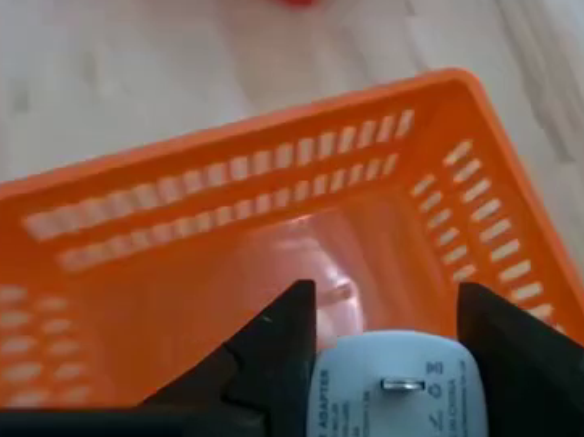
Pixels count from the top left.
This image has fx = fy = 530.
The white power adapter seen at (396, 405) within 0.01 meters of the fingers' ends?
No.

